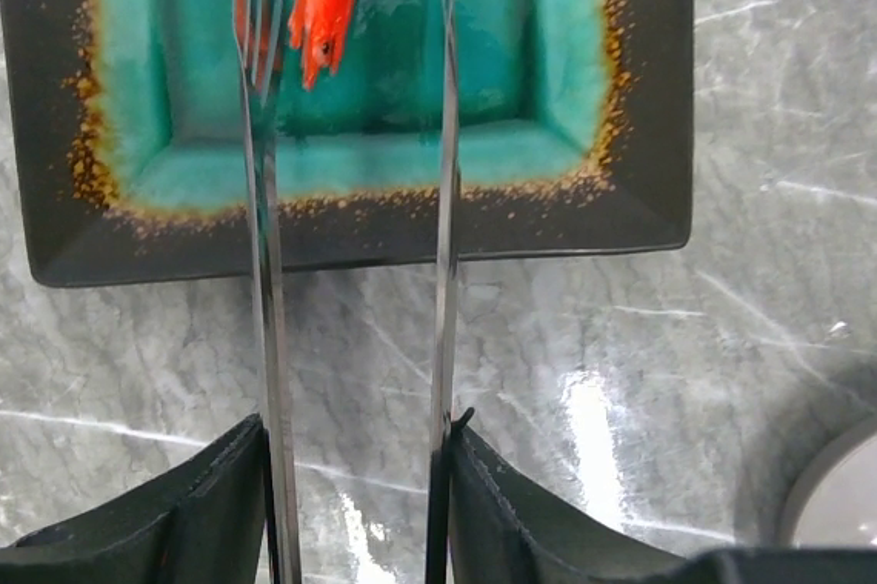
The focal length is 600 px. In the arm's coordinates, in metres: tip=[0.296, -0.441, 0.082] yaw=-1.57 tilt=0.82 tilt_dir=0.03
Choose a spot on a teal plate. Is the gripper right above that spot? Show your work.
Teal plate: pixel (123, 73)
Where the gripper would land: (374, 400)
Offset right in the image: about -0.080 m
Offset up in the image: about 0.106 m
Image right, in the arm's axes = (cos(yaw), sin(yaw)) = (cos(-1.57), sin(-1.57)) = (0.001, -1.000)
Image up, in the arm's axes = (-sin(yaw), cos(yaw)) = (1.000, 0.001)
Move = offset right * image right + offset up * image up = -0.080 * (0.001, -1.000) + 0.106 * (1.000, 0.001) = (0.106, 0.080) m
Target = tip + move = (0.296, -0.441) + (0.106, 0.080) = (0.402, -0.361) m
Distance to move = sqrt(0.106^2 + 0.080^2) = 0.133 m
Lined up (within 0.02 m)? 0.133 >= 0.02, so no
